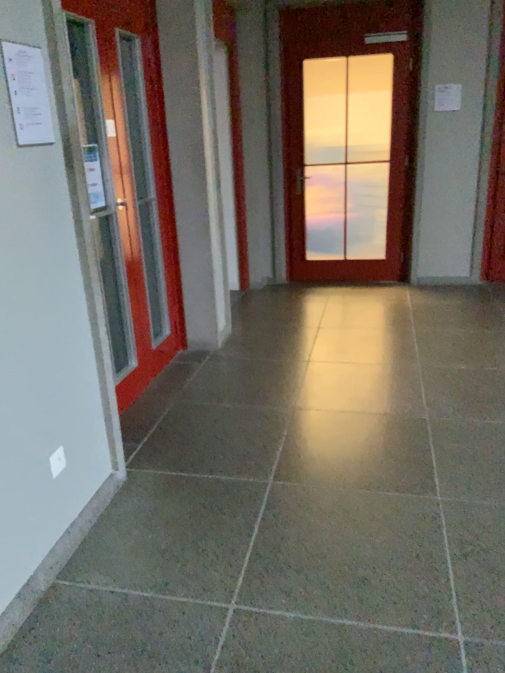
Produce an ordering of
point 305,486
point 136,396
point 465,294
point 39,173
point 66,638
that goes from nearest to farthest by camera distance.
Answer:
point 66,638
point 39,173
point 305,486
point 136,396
point 465,294

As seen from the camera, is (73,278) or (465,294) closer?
(73,278)

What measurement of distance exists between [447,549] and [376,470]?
0.52 m

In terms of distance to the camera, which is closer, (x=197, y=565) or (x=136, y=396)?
(x=197, y=565)

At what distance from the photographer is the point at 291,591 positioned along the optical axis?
1824mm

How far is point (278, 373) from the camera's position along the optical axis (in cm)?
348

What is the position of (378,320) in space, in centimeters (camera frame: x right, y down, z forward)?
(98, -6, 434)

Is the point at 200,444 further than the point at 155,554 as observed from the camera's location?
Yes

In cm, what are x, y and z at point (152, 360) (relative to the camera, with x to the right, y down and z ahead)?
(-61, 19, 345)

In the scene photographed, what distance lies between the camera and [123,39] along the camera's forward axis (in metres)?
2.97

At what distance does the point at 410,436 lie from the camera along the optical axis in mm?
2703

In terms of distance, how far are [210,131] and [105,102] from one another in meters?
0.98

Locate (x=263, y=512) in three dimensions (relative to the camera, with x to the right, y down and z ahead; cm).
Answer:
(5, 72, 222)

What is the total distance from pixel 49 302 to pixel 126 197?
1.30 metres

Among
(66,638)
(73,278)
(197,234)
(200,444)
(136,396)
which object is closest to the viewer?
(66,638)

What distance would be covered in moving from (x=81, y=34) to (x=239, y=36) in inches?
110

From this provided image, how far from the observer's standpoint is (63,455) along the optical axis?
2.03 meters

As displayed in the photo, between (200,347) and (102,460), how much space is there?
1670mm

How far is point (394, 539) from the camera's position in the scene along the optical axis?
2.05m

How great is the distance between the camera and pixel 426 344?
3828 millimetres

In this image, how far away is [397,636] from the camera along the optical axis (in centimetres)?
165

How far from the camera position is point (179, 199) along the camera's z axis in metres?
3.58

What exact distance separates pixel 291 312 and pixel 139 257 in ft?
5.50
